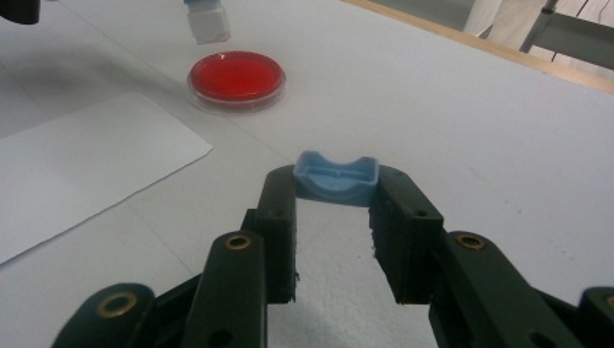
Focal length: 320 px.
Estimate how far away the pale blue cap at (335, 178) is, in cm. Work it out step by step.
Physical size: about 2.3 cm
Edge pixels: (292, 174), (377, 183)
Size in the image = sqrt((377 - 292)^2 + (183 - 174)^2) = 85 px
Distance = focal length * physical size / size in the image = 320 * 2.3 / 85 = 8.7 cm
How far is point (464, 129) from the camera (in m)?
0.25
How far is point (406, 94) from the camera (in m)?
0.28
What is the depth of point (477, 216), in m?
0.19
